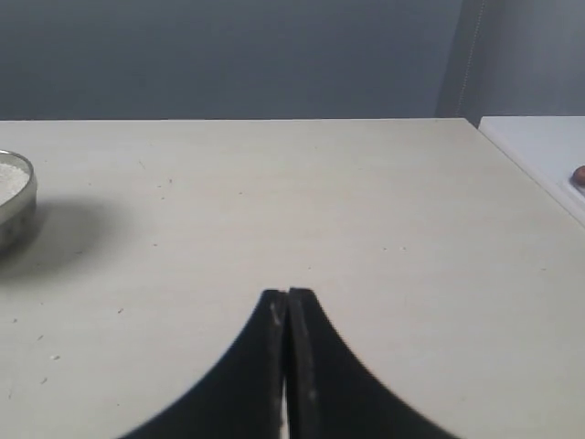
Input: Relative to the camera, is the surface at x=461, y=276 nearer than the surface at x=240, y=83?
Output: yes
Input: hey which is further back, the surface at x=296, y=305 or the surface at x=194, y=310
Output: the surface at x=194, y=310
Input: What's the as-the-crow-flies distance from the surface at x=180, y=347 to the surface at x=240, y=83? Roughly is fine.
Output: 69 cm
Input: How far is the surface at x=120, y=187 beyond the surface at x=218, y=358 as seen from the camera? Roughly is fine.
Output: 19 cm
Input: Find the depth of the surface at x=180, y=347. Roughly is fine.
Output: 33 cm
